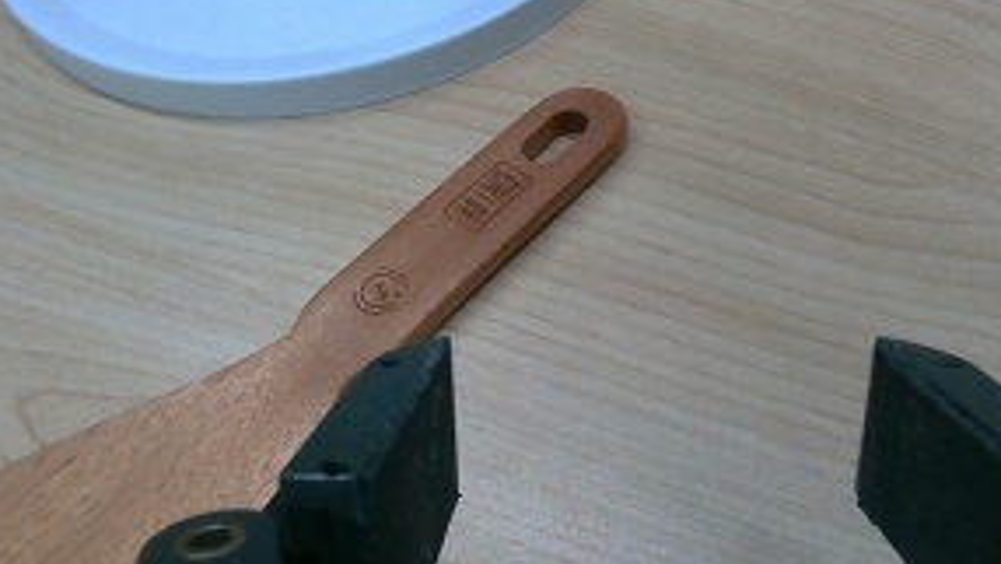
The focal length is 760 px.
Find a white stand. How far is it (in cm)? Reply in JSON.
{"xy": [211, 19], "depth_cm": 20.9}
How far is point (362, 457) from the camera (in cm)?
7.1
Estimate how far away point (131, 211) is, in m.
0.189
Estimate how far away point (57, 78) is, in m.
0.214
